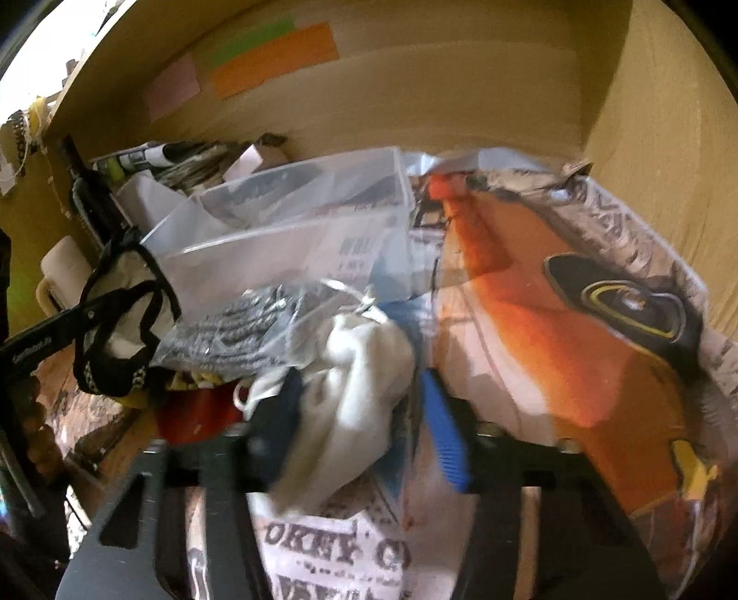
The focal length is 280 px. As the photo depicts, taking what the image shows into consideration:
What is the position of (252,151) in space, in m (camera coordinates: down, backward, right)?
(-0.207, -0.323, -0.147)

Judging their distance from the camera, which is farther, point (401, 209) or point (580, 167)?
point (580, 167)

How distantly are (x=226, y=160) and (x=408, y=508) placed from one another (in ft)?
1.383

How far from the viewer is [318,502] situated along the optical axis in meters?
0.093

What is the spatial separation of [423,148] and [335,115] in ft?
0.429

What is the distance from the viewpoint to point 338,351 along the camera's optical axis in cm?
12.9

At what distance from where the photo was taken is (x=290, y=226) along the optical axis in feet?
0.528

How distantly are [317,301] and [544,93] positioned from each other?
375 mm

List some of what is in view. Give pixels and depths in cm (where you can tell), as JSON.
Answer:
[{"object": "bin", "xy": [286, 231], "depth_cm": 16.3}, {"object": "white cloth", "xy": [355, 393], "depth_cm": 11.0}, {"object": "clear bag", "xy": [240, 333]}, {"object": "orange printed sheet", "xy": [577, 323], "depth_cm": 14.5}]

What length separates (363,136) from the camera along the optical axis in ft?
1.128

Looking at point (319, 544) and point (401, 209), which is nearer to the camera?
point (319, 544)

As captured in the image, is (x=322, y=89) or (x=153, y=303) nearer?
(x=153, y=303)

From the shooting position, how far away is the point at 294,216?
0.338 meters

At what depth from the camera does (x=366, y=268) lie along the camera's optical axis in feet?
0.602

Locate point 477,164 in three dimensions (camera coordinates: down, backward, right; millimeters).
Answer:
(-190, -326, 156)

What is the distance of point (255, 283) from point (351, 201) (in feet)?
0.630

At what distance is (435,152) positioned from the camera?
1.102ft

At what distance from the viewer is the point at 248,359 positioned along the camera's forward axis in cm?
13.3
